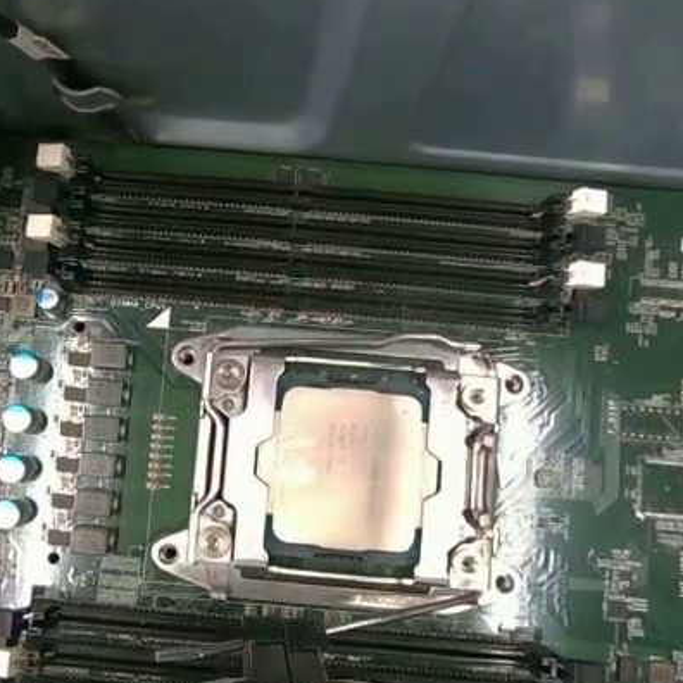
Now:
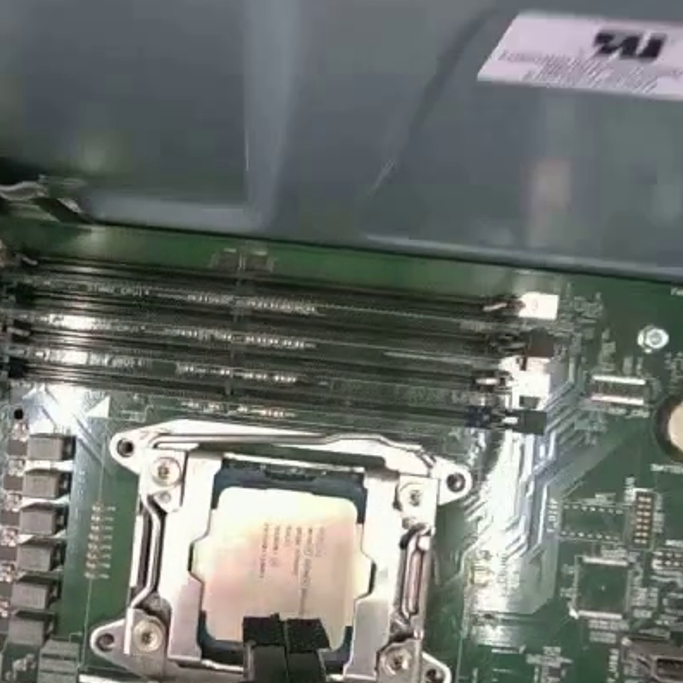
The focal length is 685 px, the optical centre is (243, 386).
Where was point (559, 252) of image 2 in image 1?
[600, 161]
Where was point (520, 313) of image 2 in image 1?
[570, 211]
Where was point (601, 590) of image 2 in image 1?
[665, 491]
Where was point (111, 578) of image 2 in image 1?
[173, 488]
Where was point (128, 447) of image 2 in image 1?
[189, 357]
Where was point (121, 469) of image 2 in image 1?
[183, 378]
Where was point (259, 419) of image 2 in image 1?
[318, 327]
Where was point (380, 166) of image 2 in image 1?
[452, 24]
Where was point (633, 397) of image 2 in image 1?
[681, 301]
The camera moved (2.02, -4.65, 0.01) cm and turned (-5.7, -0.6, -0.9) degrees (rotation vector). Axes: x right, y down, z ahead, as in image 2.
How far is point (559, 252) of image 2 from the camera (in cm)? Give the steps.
Match in image 1: (600, 161)
Lens distortion: small
Without the rotation = (600, 161) rotated by (5.7, 0.6, 0.9) degrees = (627, 87)
Disparity in y = 87 - 252 = -165 px
Pixels from centre = 87 - 386 = -299 px
Depth = (focal length · move down - pixels from centre · move ahead) / disparity = (685 · (-4.65) - (-299) · 0.01) / (-165) = (-3185.25 - (-2.99)) / (-165) = -3182.26 / (-165) = 19.3 cm
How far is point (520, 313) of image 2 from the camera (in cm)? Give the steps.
Match in image 1: (570, 211)
Lens distortion: small
Without the rotation = (570, 211) rotated by (5.7, 0.6, 0.9) degrees = (593, 141)
Disparity in y = 141 - 313 = -172 px
Pixels from centre = 141 - 386 = -245 px
Depth = (focal length · move down - pixels from centre · move ahead) / disparity = (685 · (-4.65) - (-245) · 0.01) / (-172) = (-3185.25 - (-2.45)) / (-172) = -3182.8 / (-172) = 18.5 cm
